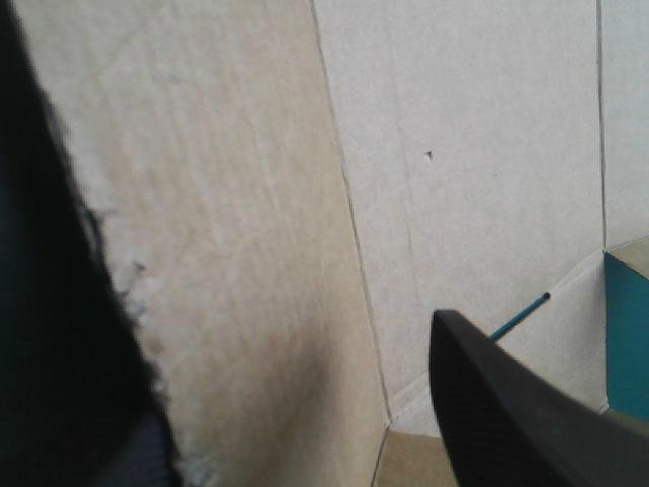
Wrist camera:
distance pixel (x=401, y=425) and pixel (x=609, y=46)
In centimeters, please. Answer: 22.7 centimeters
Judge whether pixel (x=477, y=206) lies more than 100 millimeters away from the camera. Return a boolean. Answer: True
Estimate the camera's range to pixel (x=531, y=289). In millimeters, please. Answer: 246 millimeters
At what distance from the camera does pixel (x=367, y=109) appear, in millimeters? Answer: 169 millimeters
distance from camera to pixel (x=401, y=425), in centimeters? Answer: 19.3 centimeters
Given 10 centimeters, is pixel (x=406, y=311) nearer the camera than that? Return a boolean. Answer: False
